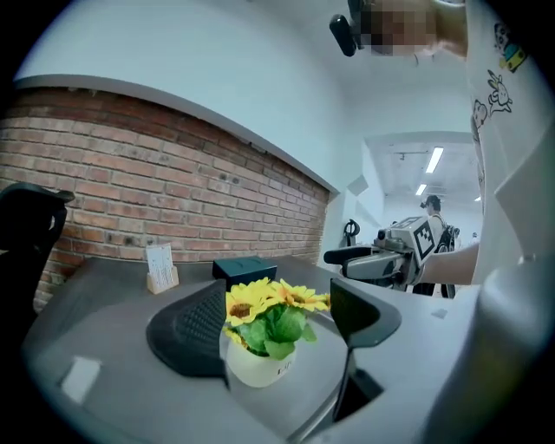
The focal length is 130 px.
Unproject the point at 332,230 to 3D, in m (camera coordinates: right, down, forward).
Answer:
(0.561, 0.111, 1.319)

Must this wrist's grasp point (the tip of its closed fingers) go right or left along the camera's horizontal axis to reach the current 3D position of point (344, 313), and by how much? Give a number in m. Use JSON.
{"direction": "right", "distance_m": 0.032}

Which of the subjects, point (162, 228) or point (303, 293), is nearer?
point (303, 293)

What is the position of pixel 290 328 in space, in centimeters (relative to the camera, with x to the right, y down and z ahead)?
(1.5, 15.5, 15.4)

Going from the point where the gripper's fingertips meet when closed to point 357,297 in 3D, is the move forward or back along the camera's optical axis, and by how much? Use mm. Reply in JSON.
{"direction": "back", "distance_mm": 54}

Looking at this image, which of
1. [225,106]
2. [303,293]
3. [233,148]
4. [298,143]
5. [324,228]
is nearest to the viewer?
[303,293]

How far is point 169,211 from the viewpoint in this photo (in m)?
0.46

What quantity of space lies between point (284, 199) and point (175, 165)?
2.219 feet

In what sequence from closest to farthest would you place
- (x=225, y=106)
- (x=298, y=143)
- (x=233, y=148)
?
(x=225, y=106), (x=233, y=148), (x=298, y=143)

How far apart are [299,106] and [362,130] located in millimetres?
962

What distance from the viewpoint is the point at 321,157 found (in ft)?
3.17

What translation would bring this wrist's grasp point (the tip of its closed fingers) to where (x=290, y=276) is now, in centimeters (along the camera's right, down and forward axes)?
(4.7, 23.7, 52.8)

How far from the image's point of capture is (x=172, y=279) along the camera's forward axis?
34.2 cm

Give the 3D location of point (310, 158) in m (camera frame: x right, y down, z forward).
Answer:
(0.218, -0.437, 0.867)

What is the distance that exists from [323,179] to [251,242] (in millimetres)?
760

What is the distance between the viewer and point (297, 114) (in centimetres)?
72.8

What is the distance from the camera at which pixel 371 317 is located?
44 mm

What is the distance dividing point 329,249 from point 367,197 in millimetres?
1570

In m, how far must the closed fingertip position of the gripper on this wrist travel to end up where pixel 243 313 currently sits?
0.10

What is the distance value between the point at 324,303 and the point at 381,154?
146.16 inches

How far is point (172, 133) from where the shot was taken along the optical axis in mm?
411

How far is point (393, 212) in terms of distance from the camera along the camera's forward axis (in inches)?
163.11

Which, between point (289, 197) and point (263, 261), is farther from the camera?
point (289, 197)

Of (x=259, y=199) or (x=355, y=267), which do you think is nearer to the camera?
(x=355, y=267)

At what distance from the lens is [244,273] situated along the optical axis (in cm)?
44.1

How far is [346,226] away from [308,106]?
1177mm

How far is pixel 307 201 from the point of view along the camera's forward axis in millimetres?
1120
